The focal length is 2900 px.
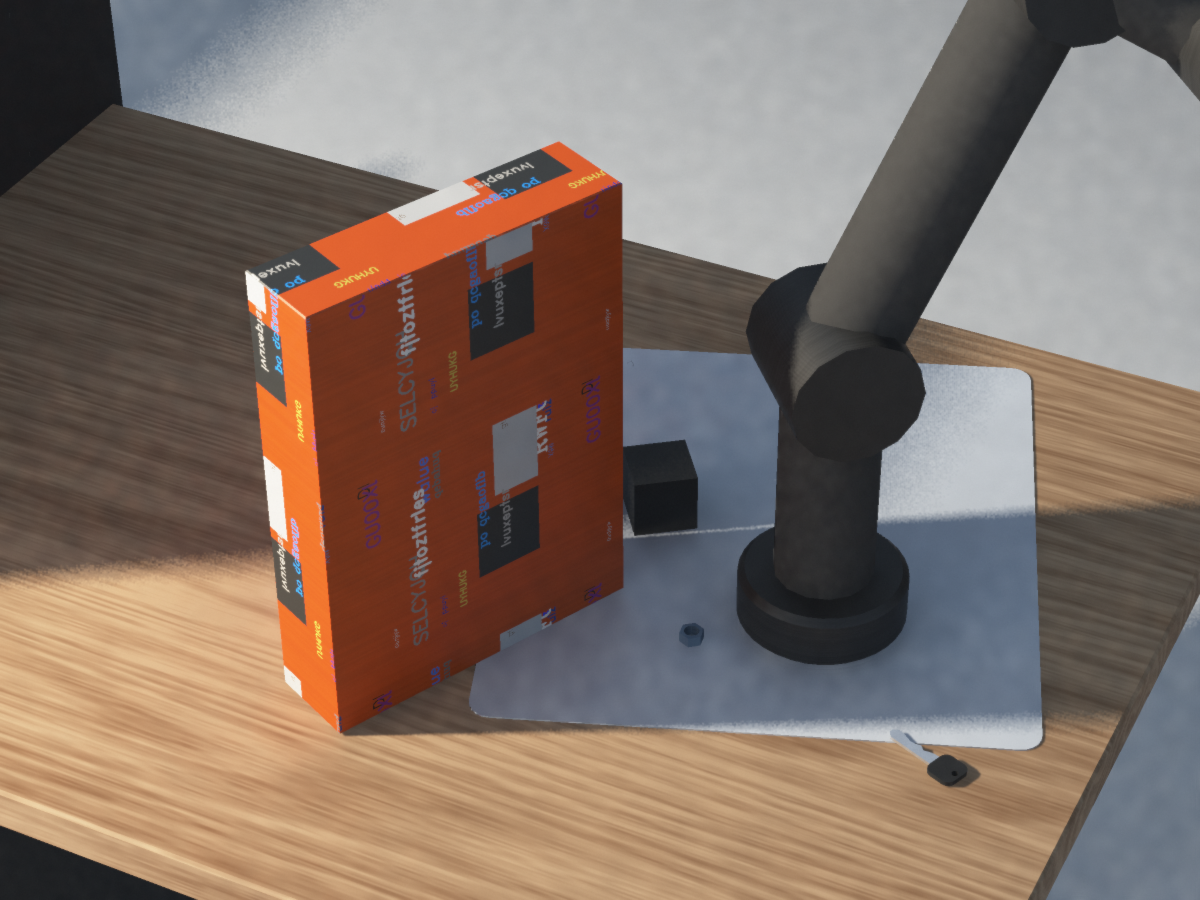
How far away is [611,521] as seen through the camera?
1.679m

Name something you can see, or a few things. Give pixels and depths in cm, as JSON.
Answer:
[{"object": "cube", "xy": [660, 487], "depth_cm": 173.7}, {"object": "nut", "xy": [691, 631], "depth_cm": 168.2}]

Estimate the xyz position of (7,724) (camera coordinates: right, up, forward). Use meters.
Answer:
(-0.333, -0.154, 1.628)

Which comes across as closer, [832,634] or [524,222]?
[524,222]

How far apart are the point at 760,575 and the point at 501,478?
173 mm

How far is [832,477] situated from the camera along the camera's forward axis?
1.600 meters

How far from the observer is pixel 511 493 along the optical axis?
1611 millimetres

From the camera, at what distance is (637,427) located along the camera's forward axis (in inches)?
72.54

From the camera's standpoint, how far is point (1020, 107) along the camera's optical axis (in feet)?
4.868

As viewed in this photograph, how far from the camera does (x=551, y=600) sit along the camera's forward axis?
1.679 m

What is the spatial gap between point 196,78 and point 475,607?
8.188 ft

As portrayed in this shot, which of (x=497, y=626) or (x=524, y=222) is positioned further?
(x=497, y=626)

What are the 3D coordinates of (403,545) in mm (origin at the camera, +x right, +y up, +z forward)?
(-107, -52, 1575)

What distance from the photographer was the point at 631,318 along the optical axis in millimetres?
1940

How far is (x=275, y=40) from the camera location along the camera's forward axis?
4.094m

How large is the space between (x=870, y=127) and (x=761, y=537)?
2.266 meters

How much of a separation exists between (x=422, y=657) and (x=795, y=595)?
0.216m

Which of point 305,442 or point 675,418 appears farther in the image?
point 675,418
